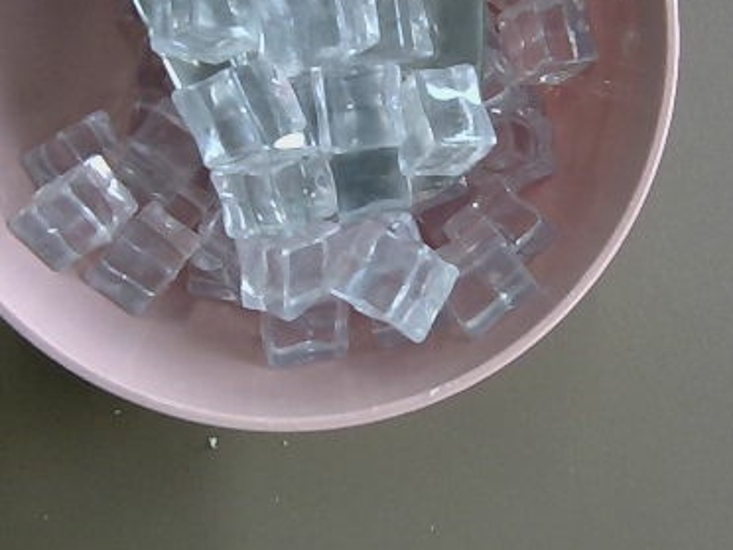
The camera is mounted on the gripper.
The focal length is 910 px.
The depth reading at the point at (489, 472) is 13.1 inches.
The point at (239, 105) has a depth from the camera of 9.3 inches.
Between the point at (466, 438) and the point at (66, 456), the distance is 5.6 inches.
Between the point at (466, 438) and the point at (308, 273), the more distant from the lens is the point at (466, 438).
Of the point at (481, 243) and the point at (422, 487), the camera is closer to the point at (481, 243).
